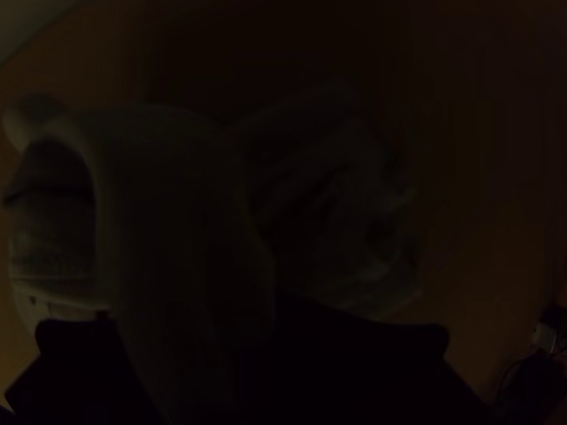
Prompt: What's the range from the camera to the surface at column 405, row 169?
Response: 8.1 inches, roughly.

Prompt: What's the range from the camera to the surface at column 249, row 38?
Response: 7.8 inches, roughly.

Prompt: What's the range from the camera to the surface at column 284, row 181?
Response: 6.2 inches, roughly.

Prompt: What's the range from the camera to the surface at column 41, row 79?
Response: 6.4 inches, roughly.

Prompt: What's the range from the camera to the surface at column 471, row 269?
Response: 9.8 inches, roughly.

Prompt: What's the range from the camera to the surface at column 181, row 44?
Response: 7.4 inches, roughly.

